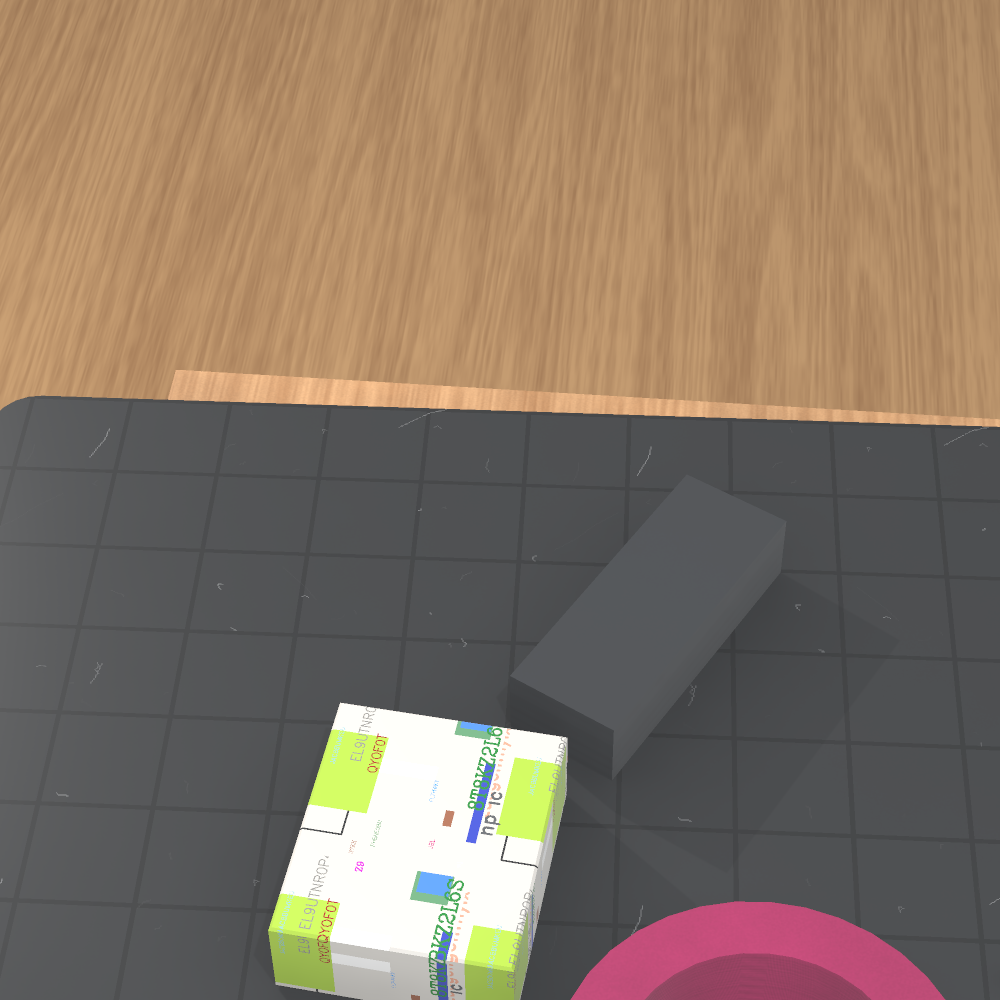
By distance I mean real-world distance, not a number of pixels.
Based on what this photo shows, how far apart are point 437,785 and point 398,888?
0.122ft

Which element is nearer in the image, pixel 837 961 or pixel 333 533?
pixel 837 961

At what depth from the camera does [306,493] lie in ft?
2.696

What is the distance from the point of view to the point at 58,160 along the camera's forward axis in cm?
209.1

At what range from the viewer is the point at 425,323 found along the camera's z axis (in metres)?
1.942

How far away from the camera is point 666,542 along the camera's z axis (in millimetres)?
771

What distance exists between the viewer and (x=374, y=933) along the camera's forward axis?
66.5 centimetres

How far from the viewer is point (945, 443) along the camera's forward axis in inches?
32.89

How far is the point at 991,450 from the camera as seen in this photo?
83.3 centimetres

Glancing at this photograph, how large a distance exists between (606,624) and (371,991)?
0.458 feet

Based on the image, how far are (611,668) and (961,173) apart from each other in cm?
142.0

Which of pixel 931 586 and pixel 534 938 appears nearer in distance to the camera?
pixel 534 938

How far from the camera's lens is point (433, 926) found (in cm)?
66.6

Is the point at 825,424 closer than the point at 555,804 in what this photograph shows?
No

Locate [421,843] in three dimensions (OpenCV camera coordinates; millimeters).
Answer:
(-22, 98, 686)

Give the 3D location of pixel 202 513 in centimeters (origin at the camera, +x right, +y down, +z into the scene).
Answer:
(-10.1, 0.5, 81.6)

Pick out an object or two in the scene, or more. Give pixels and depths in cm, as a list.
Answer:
- block (647, 625): 74.7 cm

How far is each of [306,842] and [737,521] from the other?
184mm
